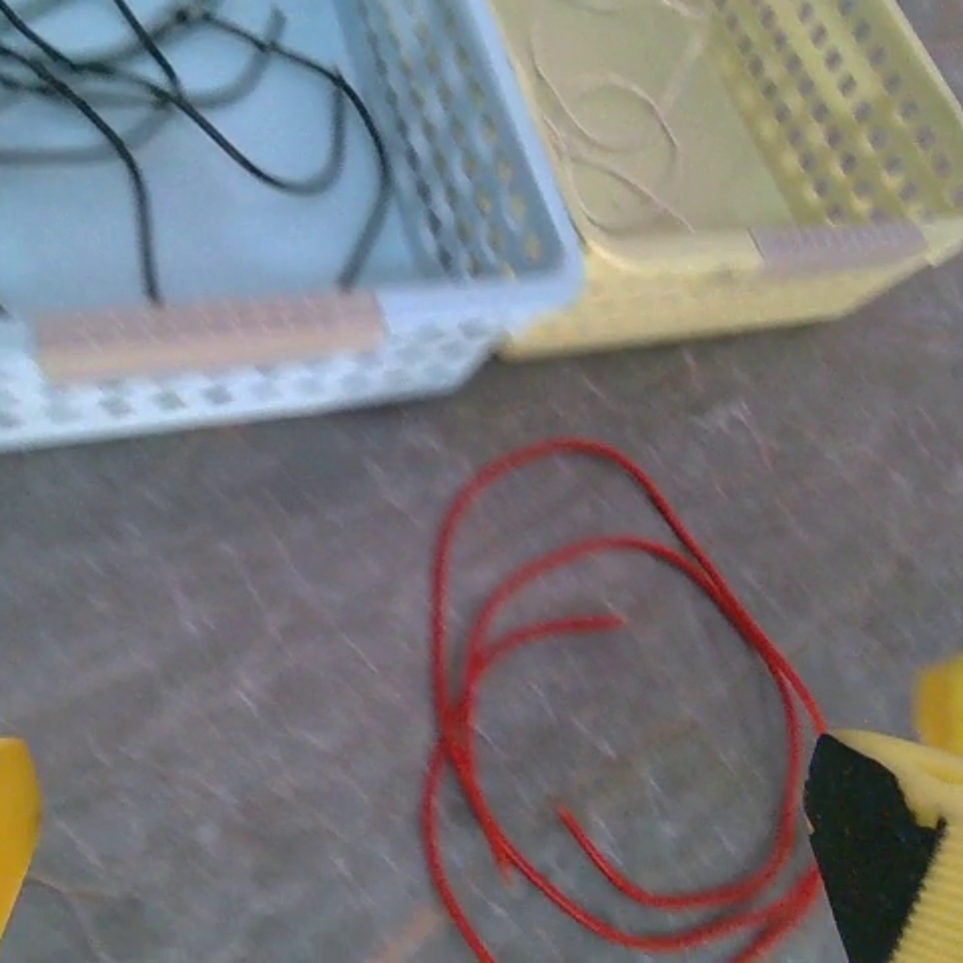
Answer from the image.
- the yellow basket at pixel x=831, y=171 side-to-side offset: 19 centimeters right
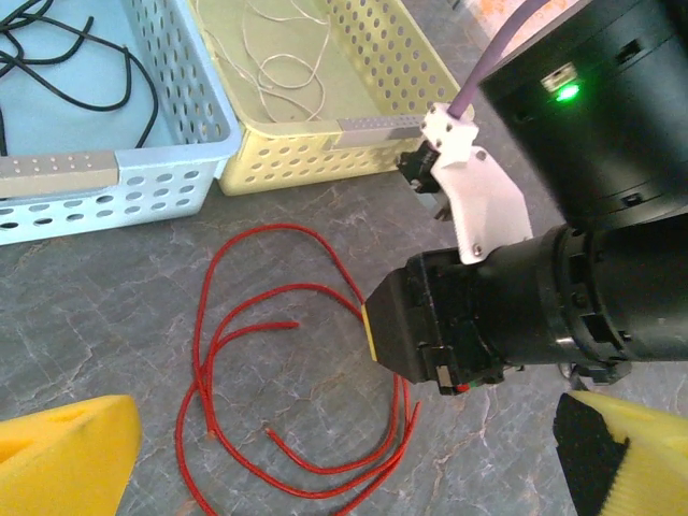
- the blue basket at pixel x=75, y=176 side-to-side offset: 12 centimeters left
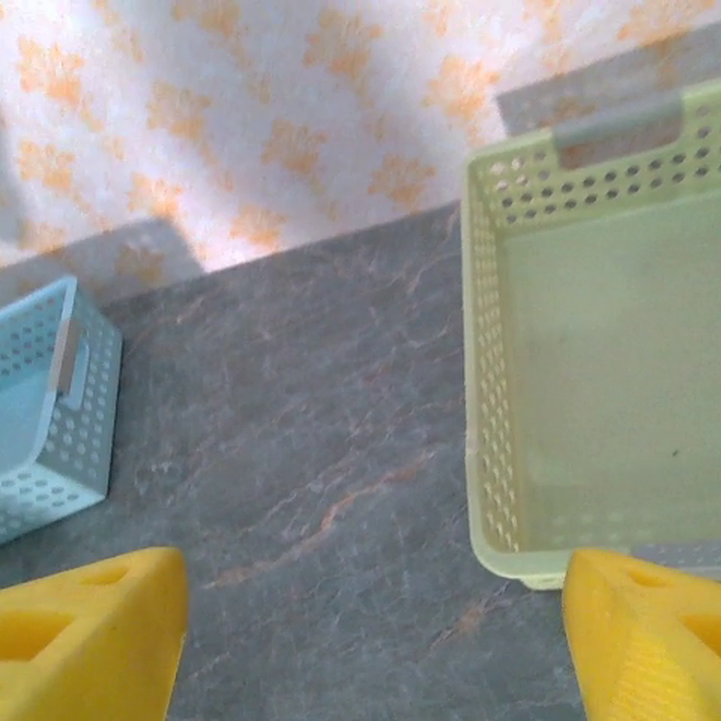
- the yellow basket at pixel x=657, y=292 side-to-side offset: 19 centimeters right
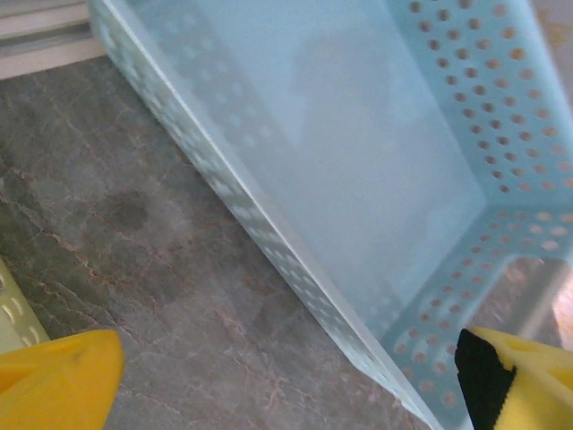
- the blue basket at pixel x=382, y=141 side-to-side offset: 7 centimeters right
